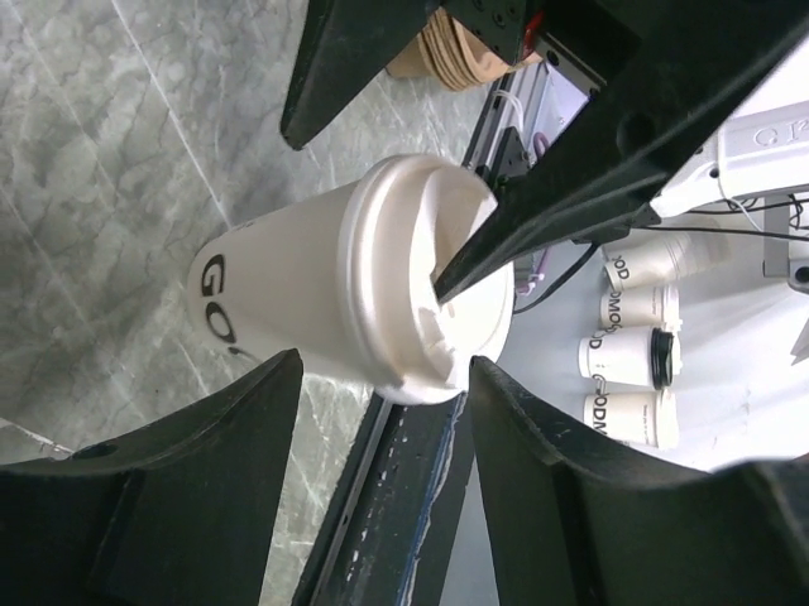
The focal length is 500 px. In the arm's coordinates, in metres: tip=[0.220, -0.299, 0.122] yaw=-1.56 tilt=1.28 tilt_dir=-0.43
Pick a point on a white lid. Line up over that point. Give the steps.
White lid: pixel (417, 207)
Where the gripper would land: (383, 364)
Offset right in the image ≈ 0.001 m
Offset up in the image ≈ 0.047 m
Image right, in the arm's axes = (cos(yaw), sin(yaw)) = (cos(-1.56), sin(-1.56)) = (0.011, -1.000)
Image up, in the arm's axes = (-sin(yaw), cos(yaw)) = (1.000, 0.011)
Move = offset right × image right + offset up × image up = 0.001 × (0.011, -1.000) + 0.047 × (1.000, 0.011) = (0.047, 0.000) m
New position = tip + move = (0.220, -0.299) + (0.047, 0.000) = (0.267, -0.299) m
Distance to move = √(0.047² + 0.000²) = 0.047 m
Already lined up (within 0.02 m)? 0.047 ≥ 0.02, so no
